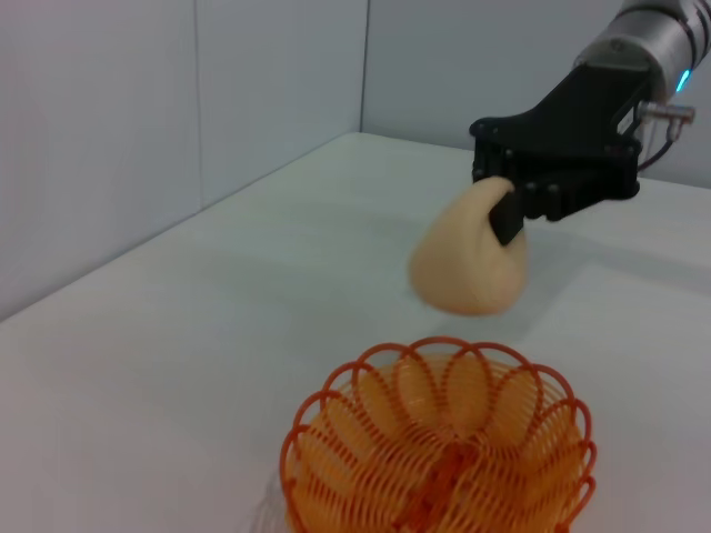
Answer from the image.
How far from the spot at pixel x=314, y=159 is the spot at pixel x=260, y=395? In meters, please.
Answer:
My estimate is 0.463 m.
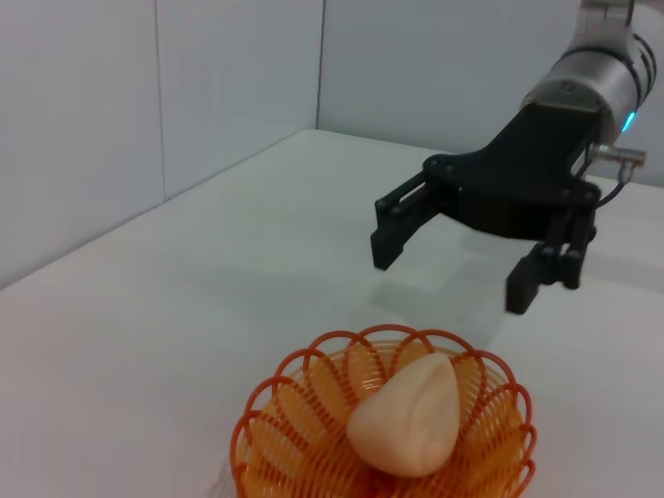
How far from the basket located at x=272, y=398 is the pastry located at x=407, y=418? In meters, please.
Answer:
My estimate is 0.065 m.
